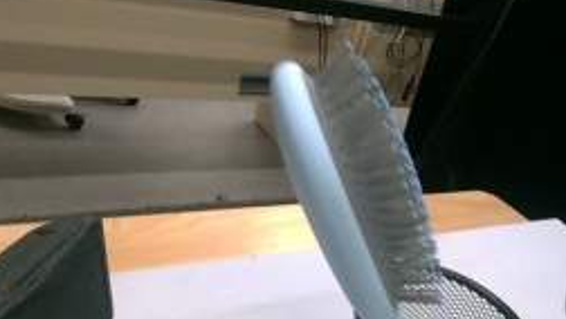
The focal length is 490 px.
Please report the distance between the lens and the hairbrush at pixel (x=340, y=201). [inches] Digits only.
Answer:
6.1
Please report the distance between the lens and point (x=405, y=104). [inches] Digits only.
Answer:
71.1
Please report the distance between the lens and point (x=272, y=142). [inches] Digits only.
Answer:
82.2
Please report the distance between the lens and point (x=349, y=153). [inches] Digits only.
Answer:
6.4
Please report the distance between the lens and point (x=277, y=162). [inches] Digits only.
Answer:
75.9
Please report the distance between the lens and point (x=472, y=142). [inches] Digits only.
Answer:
58.5
